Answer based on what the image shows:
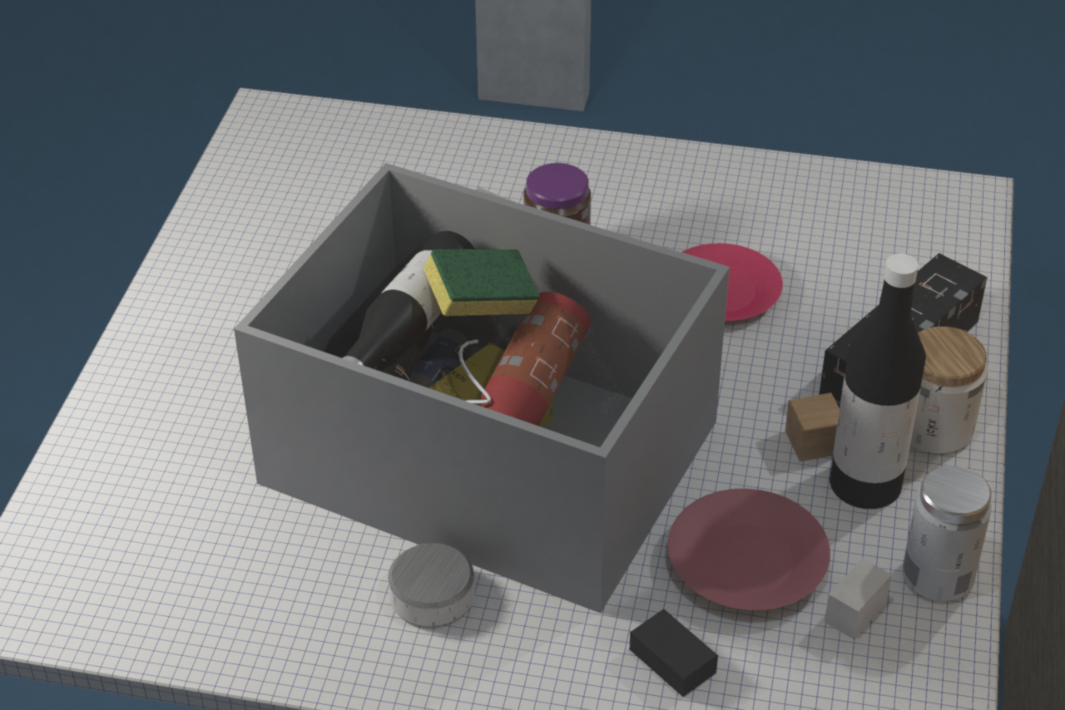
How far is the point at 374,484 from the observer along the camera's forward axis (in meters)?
1.906

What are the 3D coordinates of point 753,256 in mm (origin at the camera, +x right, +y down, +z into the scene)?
(262, -117, 2249)

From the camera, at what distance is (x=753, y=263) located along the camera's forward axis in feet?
7.363

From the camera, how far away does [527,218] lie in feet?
6.531

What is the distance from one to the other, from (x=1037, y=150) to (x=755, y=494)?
2153 millimetres

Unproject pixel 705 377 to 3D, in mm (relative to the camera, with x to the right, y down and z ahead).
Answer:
(179, 23, 1963)

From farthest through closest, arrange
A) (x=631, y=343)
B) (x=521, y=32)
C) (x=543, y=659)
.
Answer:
(x=521, y=32), (x=631, y=343), (x=543, y=659)

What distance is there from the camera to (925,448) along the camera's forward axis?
2.021m

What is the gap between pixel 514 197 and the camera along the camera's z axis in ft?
7.745

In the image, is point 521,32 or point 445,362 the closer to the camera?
point 445,362

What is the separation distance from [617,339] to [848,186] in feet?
1.607

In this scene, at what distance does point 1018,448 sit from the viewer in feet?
10.655

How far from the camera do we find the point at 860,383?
186.4 cm

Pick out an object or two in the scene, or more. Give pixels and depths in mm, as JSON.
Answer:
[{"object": "can", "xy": [431, 584], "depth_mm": 1852}, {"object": "sponge", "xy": [481, 282], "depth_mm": 1942}]

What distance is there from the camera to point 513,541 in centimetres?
186.1

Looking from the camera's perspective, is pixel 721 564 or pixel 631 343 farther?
pixel 631 343

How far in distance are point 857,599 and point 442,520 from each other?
1.361 feet

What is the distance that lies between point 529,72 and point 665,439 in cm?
215.9
